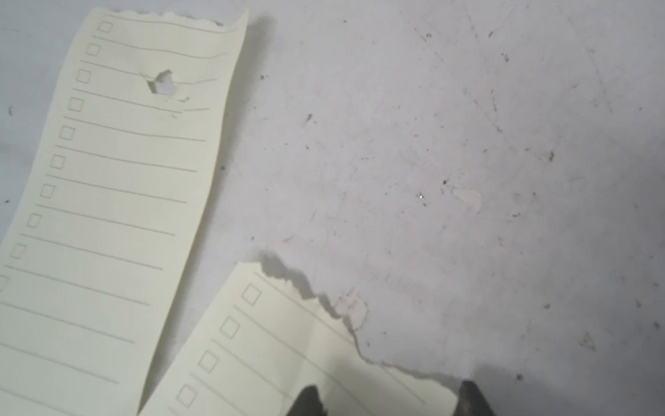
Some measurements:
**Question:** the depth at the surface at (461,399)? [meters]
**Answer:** The depth is 0.089 m.

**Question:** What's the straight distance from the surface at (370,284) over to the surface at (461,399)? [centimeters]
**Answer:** That's roughly 3.5 cm.

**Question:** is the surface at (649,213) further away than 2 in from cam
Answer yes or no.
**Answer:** yes

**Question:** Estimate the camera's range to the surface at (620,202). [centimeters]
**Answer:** About 9.3 cm.

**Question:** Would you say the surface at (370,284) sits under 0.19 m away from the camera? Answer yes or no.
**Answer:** yes

